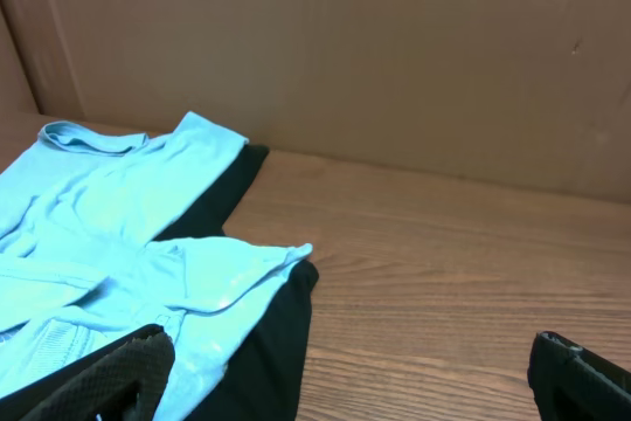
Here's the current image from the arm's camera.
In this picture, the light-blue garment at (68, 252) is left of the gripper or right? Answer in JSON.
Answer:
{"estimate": "left"}
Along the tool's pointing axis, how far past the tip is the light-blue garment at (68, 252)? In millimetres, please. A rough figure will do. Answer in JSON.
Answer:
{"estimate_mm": 201}
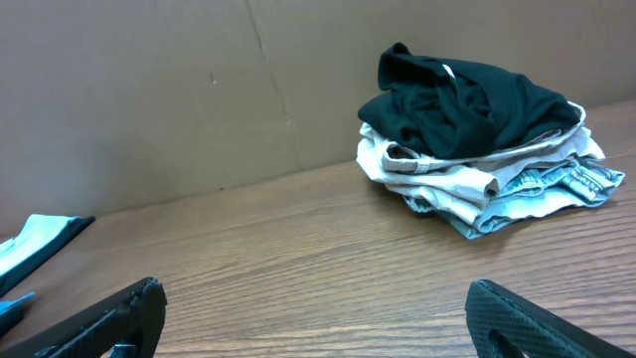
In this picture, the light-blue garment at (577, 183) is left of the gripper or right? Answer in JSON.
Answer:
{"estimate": "right"}
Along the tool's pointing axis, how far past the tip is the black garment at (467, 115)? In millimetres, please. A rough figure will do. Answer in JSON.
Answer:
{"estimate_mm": 267}
